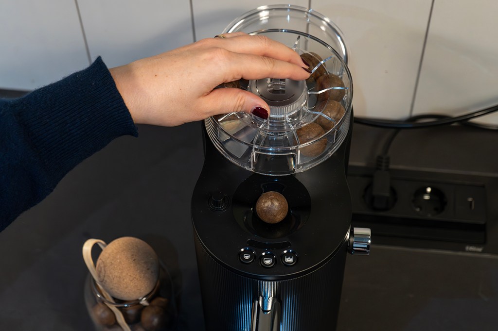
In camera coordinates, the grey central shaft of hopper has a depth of 75.3 centimetres.
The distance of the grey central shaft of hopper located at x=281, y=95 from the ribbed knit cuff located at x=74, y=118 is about 19.2 centimetres.
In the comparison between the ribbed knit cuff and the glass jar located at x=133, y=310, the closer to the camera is the ribbed knit cuff.
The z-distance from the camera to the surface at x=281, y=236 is 71.1 centimetres.
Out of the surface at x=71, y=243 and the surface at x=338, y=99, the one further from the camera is the surface at x=71, y=243.
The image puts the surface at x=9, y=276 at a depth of 90.9 centimetres.
